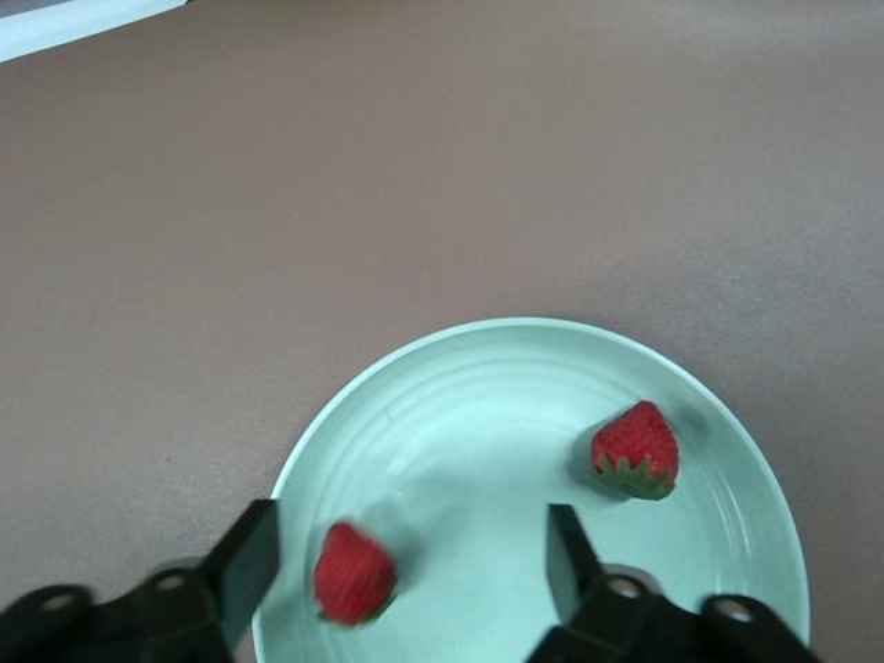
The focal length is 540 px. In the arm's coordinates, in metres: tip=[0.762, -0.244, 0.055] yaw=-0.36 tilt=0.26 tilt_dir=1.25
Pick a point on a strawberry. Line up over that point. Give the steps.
Strawberry: pixel (633, 452)
Spot straight below the gripper: (422, 513)
Error right in the image ≈ 0.078 m
Error up in the image ≈ 0.024 m
Image right, in the arm's axes = (cos(yaw), sin(yaw)) = (cos(-0.36), sin(-0.36)) = (0.936, -0.352)
Image up, in the arm's axes = (-sin(yaw), cos(yaw)) = (0.352, 0.936)
Move = error right * image right + error up * image up = 0.078 * (0.936, -0.352) + 0.024 * (0.352, 0.936) = (0.081, -0.005) m
Target = tip + move = (0.762, -0.244) + (0.081, -0.005) = (0.843, -0.249) m
Length of the move = sqrt(0.081^2 + (-0.005)^2) = 0.081 m
Lined up already (within 0.02 m)? 0.081 >= 0.02, so no
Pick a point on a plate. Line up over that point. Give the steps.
Plate: pixel (446, 449)
Spot straight below the gripper: (422, 513)
Error right in the image ≈ 0.010 m
Error up in the image ≈ 0.025 m
Image right, in the arm's axes = (cos(yaw), sin(yaw)) = (cos(-0.36), sin(-0.36)) = (0.936, -0.352)
Image up, in the arm's axes = (-sin(yaw), cos(yaw)) = (0.352, 0.936)
Move = error right * image right + error up * image up = 0.010 * (0.936, -0.352) + 0.025 * (0.352, 0.936) = (0.018, 0.020) m
Target = tip + move = (0.762, -0.244) + (0.018, 0.020) = (0.780, -0.224) m
Length of the move = sqrt(0.018^2 + 0.020^2) = 0.027 m
Lined up already (within 0.02 m)? 0.027 >= 0.02, so no
